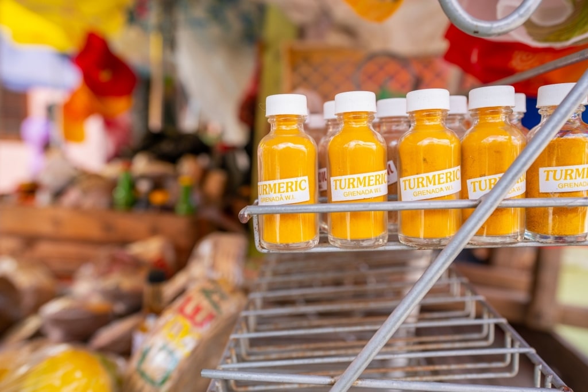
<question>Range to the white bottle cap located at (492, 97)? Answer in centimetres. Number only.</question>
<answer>27.1</answer>
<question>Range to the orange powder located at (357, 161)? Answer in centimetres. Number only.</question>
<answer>27.6</answer>
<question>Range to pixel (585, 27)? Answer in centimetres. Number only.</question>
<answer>30.9</answer>
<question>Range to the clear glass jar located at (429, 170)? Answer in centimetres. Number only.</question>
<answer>27.1</answer>
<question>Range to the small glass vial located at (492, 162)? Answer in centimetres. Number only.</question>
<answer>27.1</answer>
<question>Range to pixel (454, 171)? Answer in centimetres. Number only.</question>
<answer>27.1</answer>
